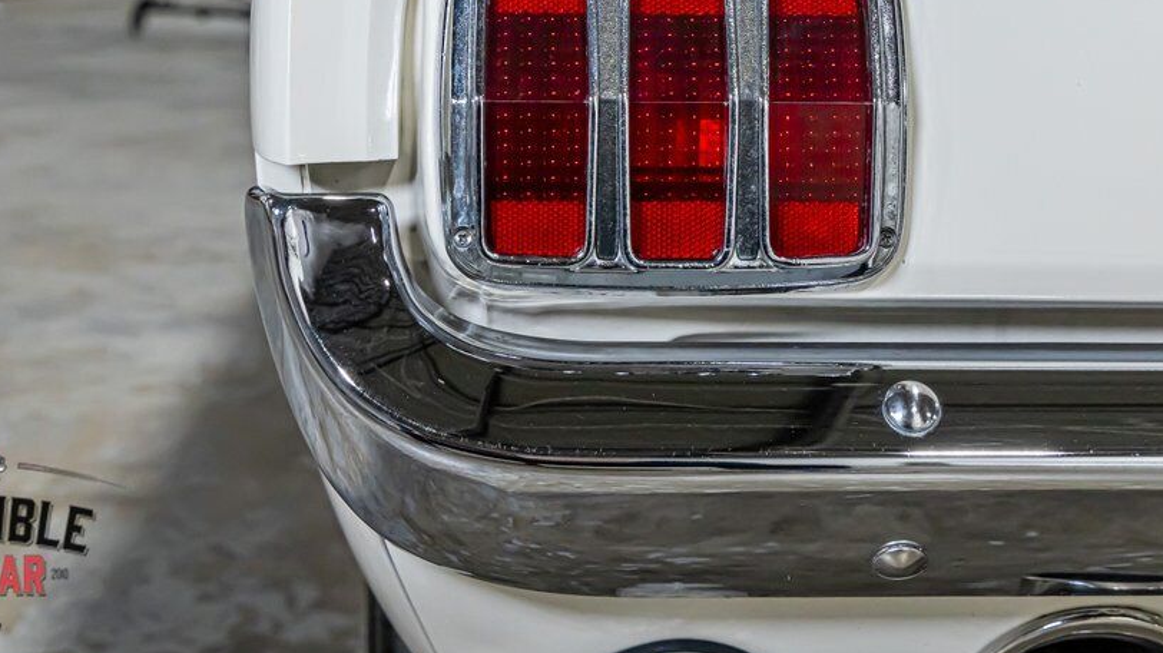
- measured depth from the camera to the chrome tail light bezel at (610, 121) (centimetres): 90.1
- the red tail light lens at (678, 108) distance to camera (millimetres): 901
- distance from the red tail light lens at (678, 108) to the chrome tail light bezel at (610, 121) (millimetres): 27
